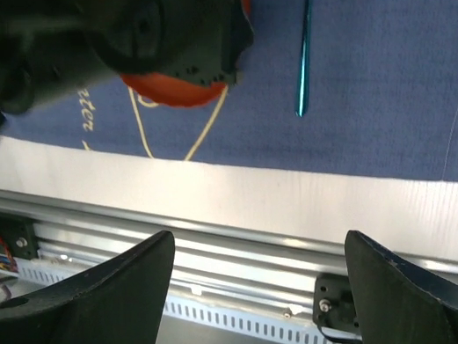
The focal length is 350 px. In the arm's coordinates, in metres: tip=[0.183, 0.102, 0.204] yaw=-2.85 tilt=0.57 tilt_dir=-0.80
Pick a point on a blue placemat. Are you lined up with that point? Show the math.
Blue placemat: at (406, 42)
Spot straight below the gripper: (319, 137)
Error right in the image ≈ 0.065 m
Error up in the image ≈ 0.083 m
Image right, in the arm's axes = (cos(yaw), sin(yaw)) = (cos(-2.85), sin(-2.85)) = (-0.958, -0.287)
Image up, in the arm's axes = (-sin(yaw), cos(yaw)) = (0.287, -0.958)
Move = error right × image right + error up × image up = 0.065 × (-0.958, -0.287) + 0.083 × (0.287, -0.958) = (-0.038, -0.098) m
Target = tip + move = (0.183, 0.102) + (-0.038, -0.098) = (0.145, 0.004) m
Length of the move = √((-0.038)² + (-0.098)²) = 0.105 m
Lined up (within 0.02 m)? 0.105 ≥ 0.02, so no
